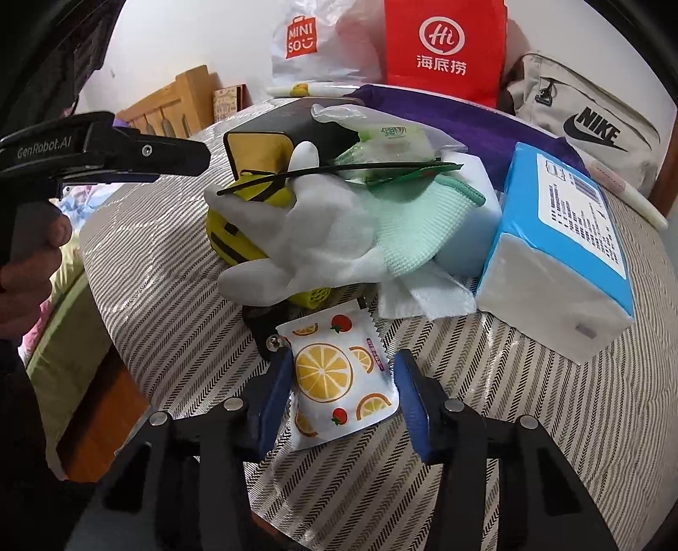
Which of the white orange-print packet at (334, 377) and the green wipes pack at (389, 140) is at the front, depth-wise?
The white orange-print packet.

In this image, is the white glove at (305, 250) over 20 cm away from the camera? Yes or no?
No.

Which has the larger distance to the camera, the spot at (371, 444) or the spot at (454, 90)?
The spot at (454, 90).

Between the blue-and-white tissue pack at (563, 250) and the spot at (508, 280), which is nearer the lens?
The blue-and-white tissue pack at (563, 250).

